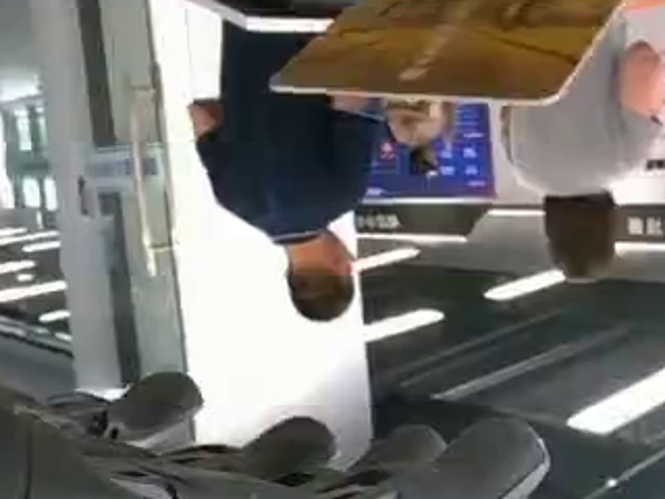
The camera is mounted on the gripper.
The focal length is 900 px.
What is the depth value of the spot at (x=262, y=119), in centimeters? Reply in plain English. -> The spot at (x=262, y=119) sits 216.2 centimeters from the camera.
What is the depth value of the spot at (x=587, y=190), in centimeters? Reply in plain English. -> The spot at (x=587, y=190) sits 233.1 centimeters from the camera.
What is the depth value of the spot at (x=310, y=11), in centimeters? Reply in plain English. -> The spot at (x=310, y=11) sits 126.5 centimeters from the camera.
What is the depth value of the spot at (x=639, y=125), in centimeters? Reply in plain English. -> The spot at (x=639, y=125) sits 224.9 centimeters from the camera.
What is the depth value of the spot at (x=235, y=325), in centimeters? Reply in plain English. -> The spot at (x=235, y=325) sits 363.7 centimeters from the camera.
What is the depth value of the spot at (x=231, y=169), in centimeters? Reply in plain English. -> The spot at (x=231, y=169) sits 225.7 centimeters from the camera.
